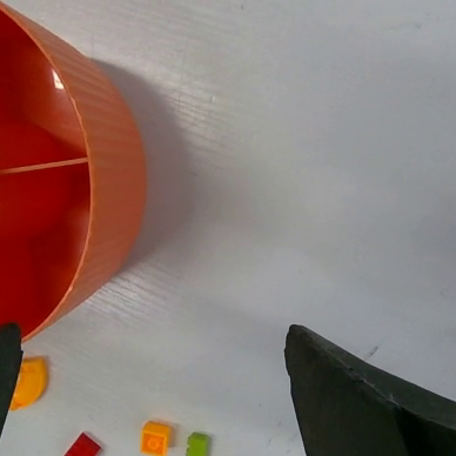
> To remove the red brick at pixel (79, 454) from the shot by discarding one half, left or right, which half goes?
left
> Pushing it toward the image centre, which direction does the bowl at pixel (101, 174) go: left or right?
right
